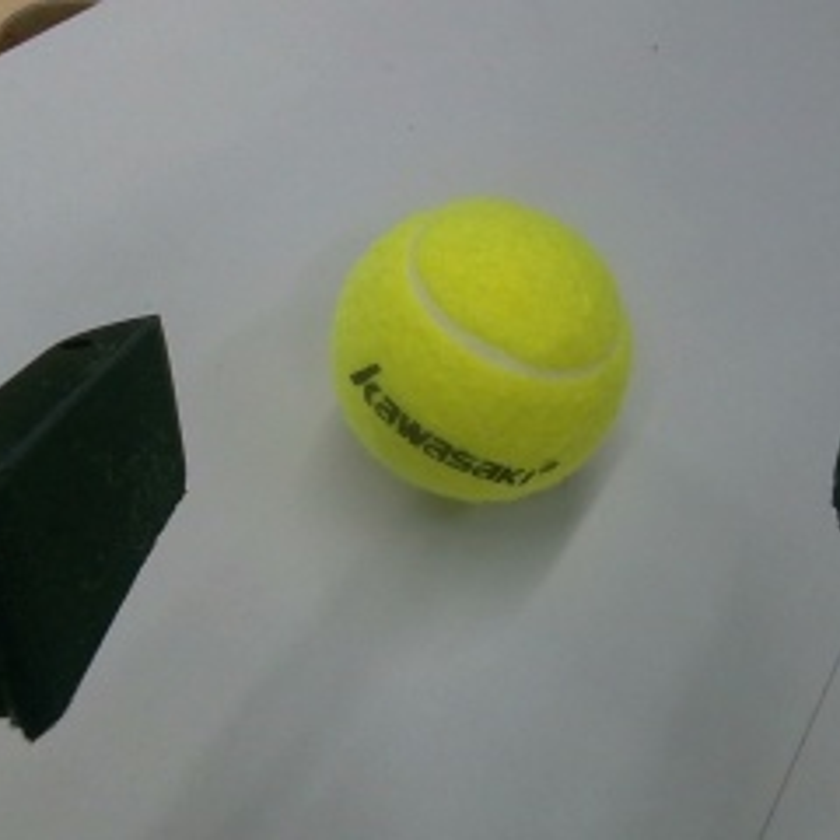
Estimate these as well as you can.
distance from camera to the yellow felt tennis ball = 0.139m
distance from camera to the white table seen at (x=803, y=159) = 0.271m
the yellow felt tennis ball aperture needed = 0.061m
